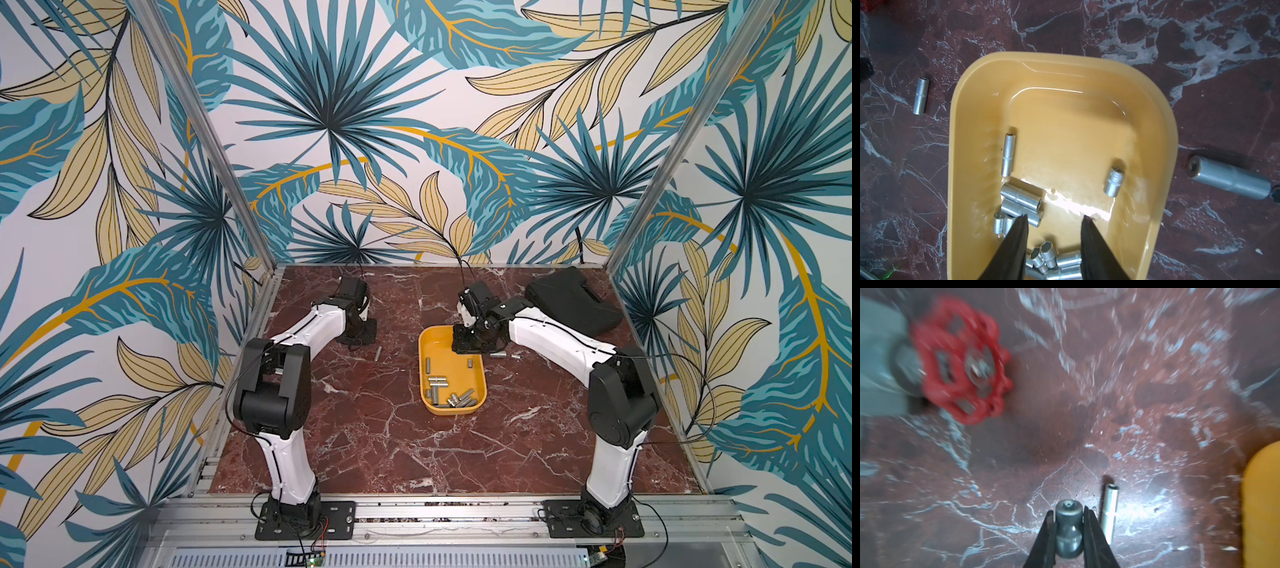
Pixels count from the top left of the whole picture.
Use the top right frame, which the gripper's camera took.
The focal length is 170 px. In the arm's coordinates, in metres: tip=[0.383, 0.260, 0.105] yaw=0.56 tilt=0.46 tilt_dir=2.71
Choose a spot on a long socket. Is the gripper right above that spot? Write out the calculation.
Long socket: at (1230, 179)
Going straight down, the gripper lands at: (1075, 172)
Gap right in the image ~ 0.123 m
Gap up in the image ~ 0.011 m, ignoring height (the point only appears below the landing spot because of the viewpoint)
Image right, in the arm's axes = (cos(yaw), sin(yaw)) = (cos(0.56), sin(0.56)) = (0.847, 0.531)
Image up, in the arm's axes = (-sin(yaw), cos(yaw)) = (-0.531, 0.847)
Move = gap right * image right + gap up * image up = 0.123 * (0.847, 0.531) + 0.011 * (-0.531, 0.847) = (0.098, 0.075) m
Target = tip + move = (0.383, 0.260) + (0.098, 0.075) = (0.481, 0.335) m
Length of the move = sqrt(0.098**2 + 0.075**2) = 0.123 m
Lined up (within 0.02 m)? 0.123 >= 0.02, so no
